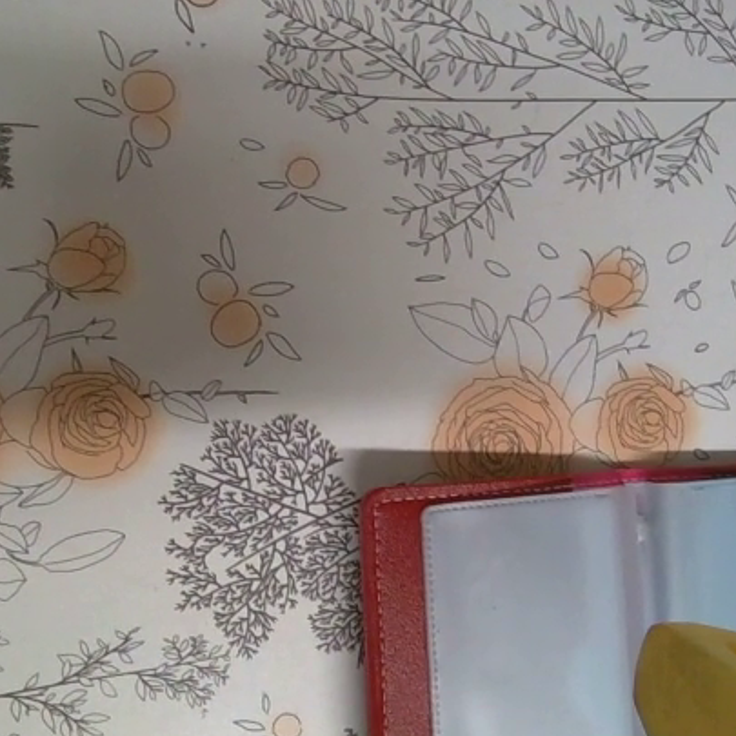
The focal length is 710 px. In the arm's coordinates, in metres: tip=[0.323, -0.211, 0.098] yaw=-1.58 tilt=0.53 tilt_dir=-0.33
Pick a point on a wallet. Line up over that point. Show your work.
Wallet: pixel (517, 595)
Going straight down, the gripper lands at: (224, 556)
Error right in the image ≈ 0.075 m
Error up in the image ≈ -0.012 m
Image right, in the arm's axes = (cos(yaw), sin(yaw)) = (cos(-1.58), sin(-1.58)) = (-0.009, -1.000)
Image up, in the arm's axes = (-sin(yaw), cos(yaw)) = (1.000, -0.009)
Move = error right × image right + error up × image up = 0.075 × (-0.009, -1.000) + (-0.012) × (1.000, -0.009) = (-0.013, -0.075) m
New position = tip + move = (0.323, -0.211) + (-0.013, -0.075) = (0.310, -0.286) m
Length of the move = √((-0.013)² + (-0.075)²) = 0.076 m
Already lined up (within 0.02 m)? 0.076 ≥ 0.02, so no
